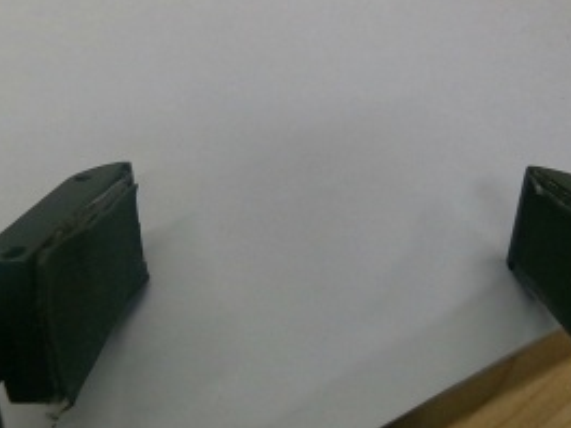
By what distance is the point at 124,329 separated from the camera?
3.74 inches

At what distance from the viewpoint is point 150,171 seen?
116mm

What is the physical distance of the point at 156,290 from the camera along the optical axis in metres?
0.099

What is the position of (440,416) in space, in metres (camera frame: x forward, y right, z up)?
(0.102, 0.034, -0.044)

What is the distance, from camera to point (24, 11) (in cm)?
15.1

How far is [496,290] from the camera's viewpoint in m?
0.100

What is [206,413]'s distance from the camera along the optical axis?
0.284 feet

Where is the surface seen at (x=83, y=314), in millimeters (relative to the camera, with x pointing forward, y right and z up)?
(72, -31, -15)

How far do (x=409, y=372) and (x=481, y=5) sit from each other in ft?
0.414

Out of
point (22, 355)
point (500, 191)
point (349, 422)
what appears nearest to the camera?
point (22, 355)

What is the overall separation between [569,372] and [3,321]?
0.115 m

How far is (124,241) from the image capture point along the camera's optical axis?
0.276 feet

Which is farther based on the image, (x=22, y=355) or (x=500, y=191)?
(x=500, y=191)

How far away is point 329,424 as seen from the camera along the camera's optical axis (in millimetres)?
86

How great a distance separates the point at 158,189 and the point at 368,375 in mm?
64

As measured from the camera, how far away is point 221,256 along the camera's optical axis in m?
0.104

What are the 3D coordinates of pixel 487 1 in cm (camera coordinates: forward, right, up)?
(15.5, 6.9, 7.3)

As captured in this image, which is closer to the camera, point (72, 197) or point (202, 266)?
point (72, 197)

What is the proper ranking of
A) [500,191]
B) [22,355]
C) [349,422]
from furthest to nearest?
[500,191], [349,422], [22,355]

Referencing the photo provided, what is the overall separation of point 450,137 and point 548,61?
4.8 centimetres

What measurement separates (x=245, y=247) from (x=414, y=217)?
4.0cm

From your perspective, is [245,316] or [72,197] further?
[245,316]

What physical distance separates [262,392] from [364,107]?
79mm
